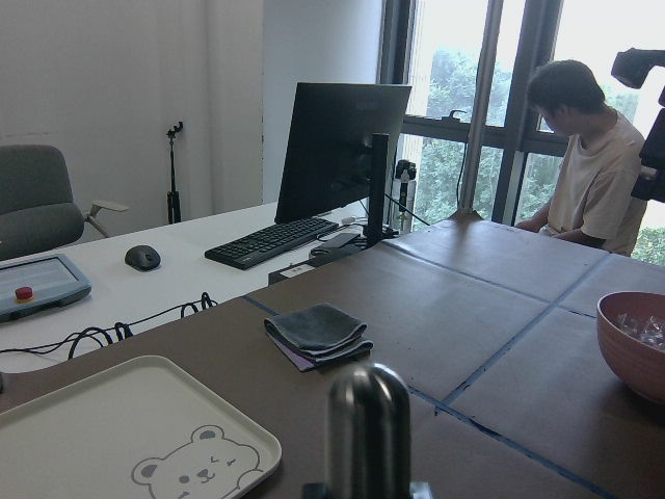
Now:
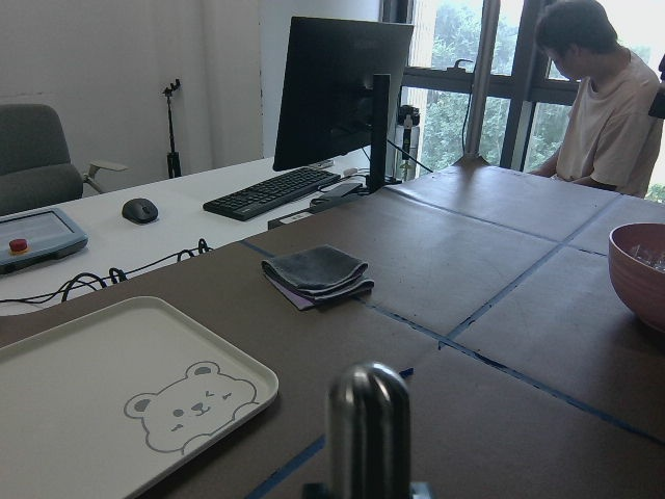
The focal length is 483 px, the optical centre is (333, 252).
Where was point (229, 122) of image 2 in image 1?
[229, 164]
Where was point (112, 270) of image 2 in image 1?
[118, 325]
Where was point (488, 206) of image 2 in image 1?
[482, 263]
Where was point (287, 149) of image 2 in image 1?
[289, 202]
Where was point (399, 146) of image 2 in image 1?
[396, 198]
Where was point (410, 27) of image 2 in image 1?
[408, 87]
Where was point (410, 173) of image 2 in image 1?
[406, 223]
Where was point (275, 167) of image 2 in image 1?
[277, 220]
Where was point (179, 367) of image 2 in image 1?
[184, 431]
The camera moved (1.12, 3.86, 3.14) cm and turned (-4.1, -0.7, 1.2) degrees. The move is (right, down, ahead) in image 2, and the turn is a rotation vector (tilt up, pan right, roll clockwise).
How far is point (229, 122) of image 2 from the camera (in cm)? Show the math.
Same point in image 1: (229, 164)
Lens distortion: small
Without the rotation = (229, 164) rotated by (4.1, 0.7, -1.2) degrees = (231, 130)
Disparity in y = 130 - 122 = 8 px, too small to triangulate
Estimated depth ≈ 252.5 cm
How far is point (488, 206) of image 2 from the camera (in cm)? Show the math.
Same point in image 1: (482, 263)
Lens distortion: small
Without the rotation = (482, 263) rotated by (4.1, 0.7, -1.2) degrees = (489, 225)
Disparity in y = 225 - 206 = 19 px
Pixels from centre = 225 - 252 = -27 px
Depth = (focal length × move down - pixels from centre × move ahead) / disparity = (483 × 3.86 - (-27) × 3.14) / 19 = (1864.38 - (-84.78)) / 19 = 1949.16 / 19 = 102.6 cm
